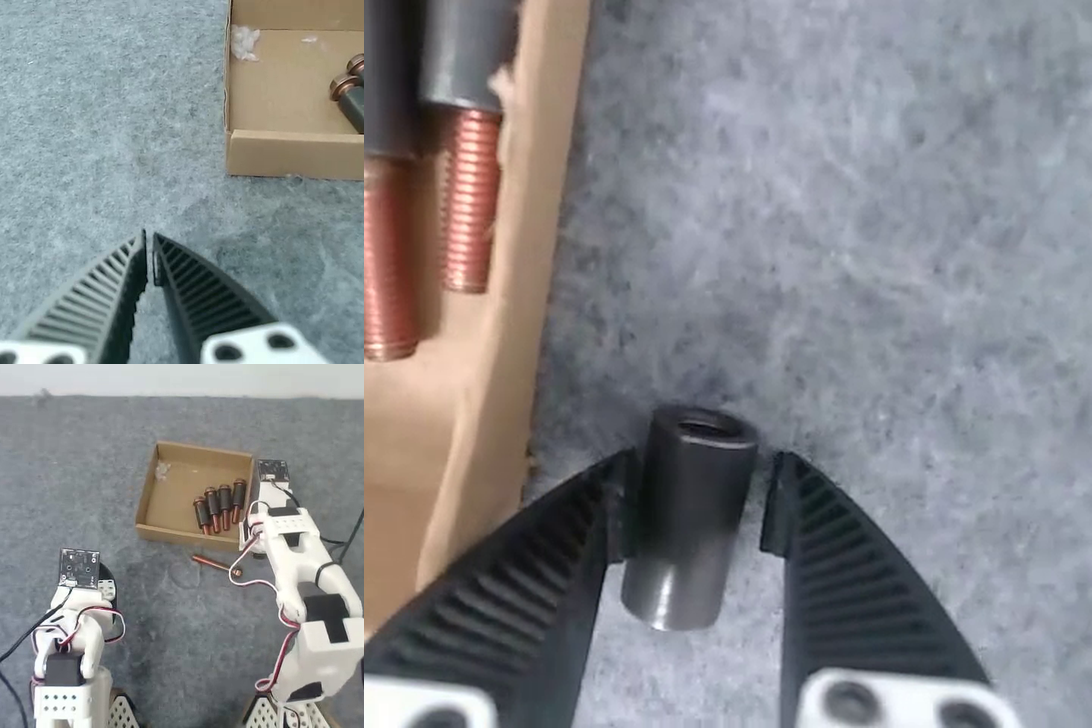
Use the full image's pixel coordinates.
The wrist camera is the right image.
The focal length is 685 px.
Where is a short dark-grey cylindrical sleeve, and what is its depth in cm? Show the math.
Position in the image: (689, 531)
Opposite edges: (662, 628), (711, 410)
Apparent size = √((711 − 662)² + (628 − 410)²) = 223 px
Actual size ≈ 3.9 cm
Depth = focal length × actual size ÷ apparent size = 685 × 3.9 ÷ 223 = 12.0 cm
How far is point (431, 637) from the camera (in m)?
0.084
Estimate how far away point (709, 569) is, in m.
0.118
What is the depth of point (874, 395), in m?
0.129
